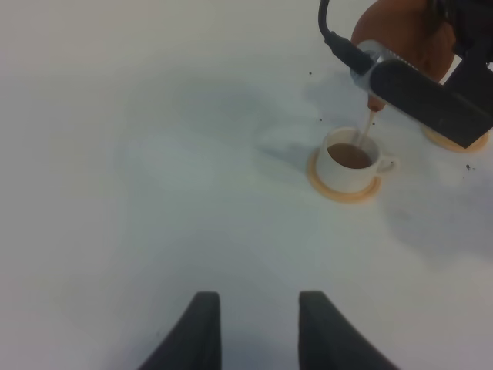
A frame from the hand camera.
### Relative to my gripper, is the orange coaster near (344, 196) on the left or the right?
right

### How far to the side of the end effector does the white teacup near (350, 157) lie in centimetres?
right: 9.7

### How far ahead of the fingertips is the orange coaster near (344, 196), measured along the gripper's pointing direction in centimetres? Leave out the unit.
31.2

### How far ahead along the tool axis is the white teacup near (350, 157) from the TCP in centimetres? Leave out the unit.
33.2

